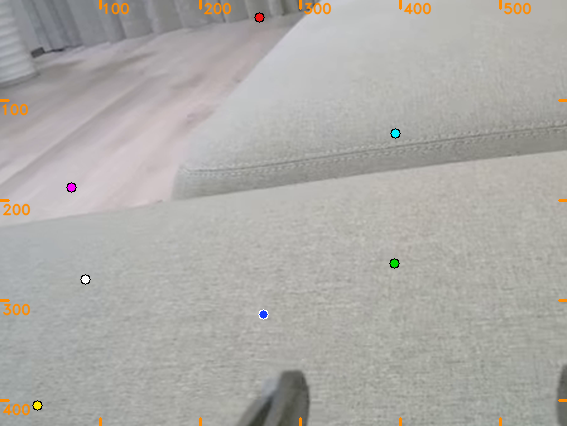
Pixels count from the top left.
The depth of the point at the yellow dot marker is 24.7 centimeters.
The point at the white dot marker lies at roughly 33.8 centimeters from the camera.
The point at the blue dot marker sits 26.2 centimeters from the camera.
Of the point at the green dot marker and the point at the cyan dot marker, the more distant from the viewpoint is the point at the cyan dot marker.
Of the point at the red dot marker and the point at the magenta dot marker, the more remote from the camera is the point at the red dot marker.
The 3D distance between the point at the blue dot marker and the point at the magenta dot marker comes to 163.4 centimeters.
